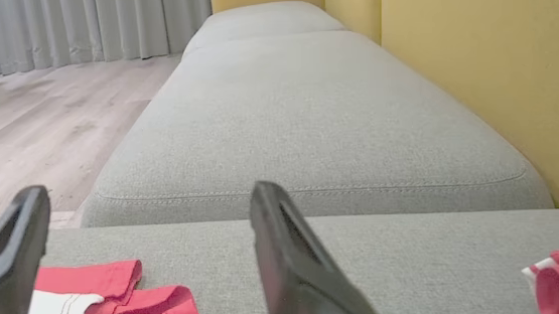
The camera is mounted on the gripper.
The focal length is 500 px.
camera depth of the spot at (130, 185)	613 mm
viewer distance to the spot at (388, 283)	349 mm
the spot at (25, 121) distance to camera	2173 mm
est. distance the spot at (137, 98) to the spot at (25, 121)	563 mm
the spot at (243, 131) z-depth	708 mm
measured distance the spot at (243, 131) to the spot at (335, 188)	175 mm
